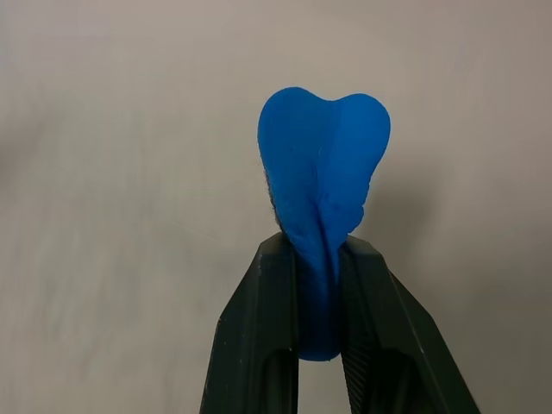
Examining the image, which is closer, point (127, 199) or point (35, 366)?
point (35, 366)

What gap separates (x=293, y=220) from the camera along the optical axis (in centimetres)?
8.1

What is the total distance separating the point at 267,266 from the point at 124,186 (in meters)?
0.13

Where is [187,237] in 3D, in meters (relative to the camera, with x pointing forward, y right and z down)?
(0.167, -0.041, 0.015)

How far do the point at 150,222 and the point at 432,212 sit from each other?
0.437 ft

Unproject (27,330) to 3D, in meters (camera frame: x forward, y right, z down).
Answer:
(0.145, -0.106, 0.054)

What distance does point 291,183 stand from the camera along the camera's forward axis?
0.278ft

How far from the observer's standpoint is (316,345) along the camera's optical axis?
7.5cm

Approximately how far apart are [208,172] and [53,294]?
9.2cm

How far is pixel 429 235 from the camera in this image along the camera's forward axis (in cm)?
14.7

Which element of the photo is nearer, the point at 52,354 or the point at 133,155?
the point at 52,354

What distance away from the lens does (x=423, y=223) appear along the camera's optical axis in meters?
0.15

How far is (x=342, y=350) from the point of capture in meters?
0.07

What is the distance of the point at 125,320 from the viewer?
15.1 centimetres

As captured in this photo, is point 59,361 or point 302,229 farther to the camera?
point 59,361

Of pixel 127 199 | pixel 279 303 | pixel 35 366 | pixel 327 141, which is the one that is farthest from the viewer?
pixel 127 199

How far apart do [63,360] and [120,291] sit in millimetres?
34

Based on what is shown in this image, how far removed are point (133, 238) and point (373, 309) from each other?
0.440ft

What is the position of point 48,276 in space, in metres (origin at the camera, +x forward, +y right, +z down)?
(0.156, -0.103, 0.032)

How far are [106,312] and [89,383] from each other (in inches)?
1.12

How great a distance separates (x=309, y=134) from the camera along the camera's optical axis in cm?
8.9

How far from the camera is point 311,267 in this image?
0.08 meters

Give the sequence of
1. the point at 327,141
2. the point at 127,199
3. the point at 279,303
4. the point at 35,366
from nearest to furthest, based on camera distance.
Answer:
the point at 279,303
the point at 327,141
the point at 35,366
the point at 127,199
